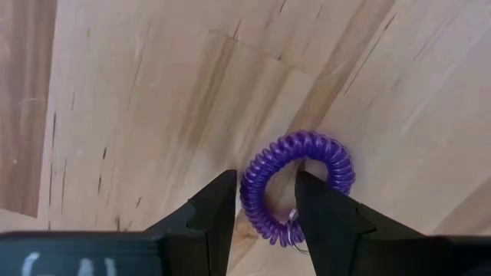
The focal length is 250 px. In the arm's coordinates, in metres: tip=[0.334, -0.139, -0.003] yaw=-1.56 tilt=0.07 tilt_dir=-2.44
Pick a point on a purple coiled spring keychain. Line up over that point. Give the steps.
Purple coiled spring keychain: at (255, 183)
Spot straight below the gripper: (270, 183)
Error right in the image ≈ -0.007 m
Error up in the image ≈ 0.007 m
Image right, in the arm's axes = (cos(yaw), sin(yaw)) = (cos(-1.56), sin(-1.56)) = (0.011, -1.000)
Image up, in the arm's axes = (-sin(yaw), cos(yaw)) = (1.000, 0.011)
Move = error right × image right + error up × image up = -0.007 × (0.011, -1.000) + 0.007 × (1.000, 0.011) = (0.007, 0.007) m
New position = tip + move = (0.334, -0.139) + (0.007, 0.007) = (0.341, -0.132) m
Length of the move = √(0.007² + 0.007²) = 0.010 m
Lined up before moving (within 0.02 m)? 0.010 < 0.02, so yes
